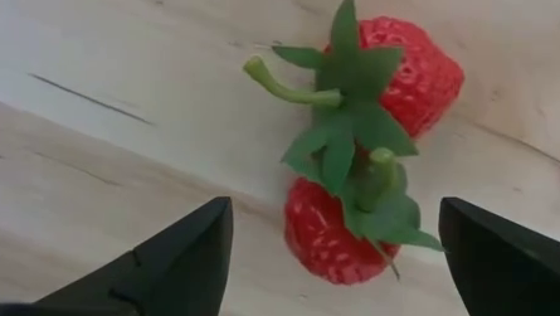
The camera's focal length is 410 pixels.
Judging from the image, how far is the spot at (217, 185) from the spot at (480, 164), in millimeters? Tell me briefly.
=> Somewhere around 78mm.
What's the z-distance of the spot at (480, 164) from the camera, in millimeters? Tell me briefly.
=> It's 114mm away.
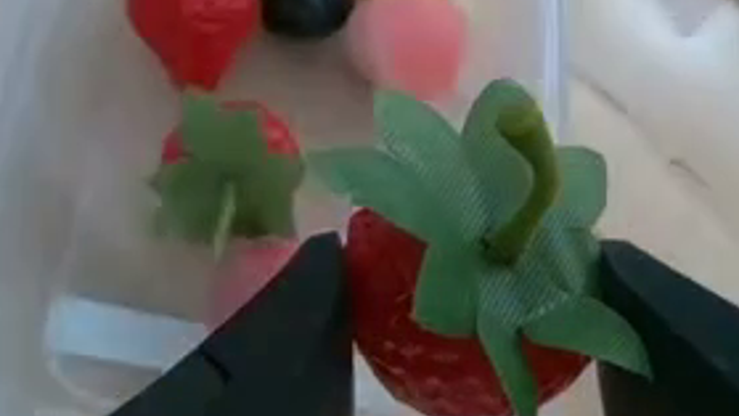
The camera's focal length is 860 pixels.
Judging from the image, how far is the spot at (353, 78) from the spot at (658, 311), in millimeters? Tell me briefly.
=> Somewhere around 167mm.
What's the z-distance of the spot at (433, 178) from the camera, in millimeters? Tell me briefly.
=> It's 94mm away.
